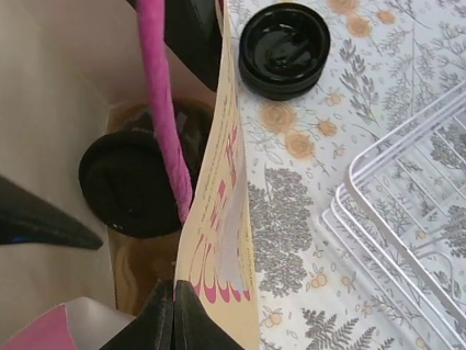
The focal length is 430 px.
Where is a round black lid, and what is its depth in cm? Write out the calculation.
Pixel: (284, 41)
Opposite edges: (267, 96), (297, 5)
Apparent span = √((297 - 267)² + (96 - 5)²) = 96 px
Real span ≈ 9.4 cm
Depth = focal length · real span / apparent span = 430 · 9.4 / 96 = 42.1 cm
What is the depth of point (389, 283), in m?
0.42
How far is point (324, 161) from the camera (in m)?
0.45
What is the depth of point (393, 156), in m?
0.45
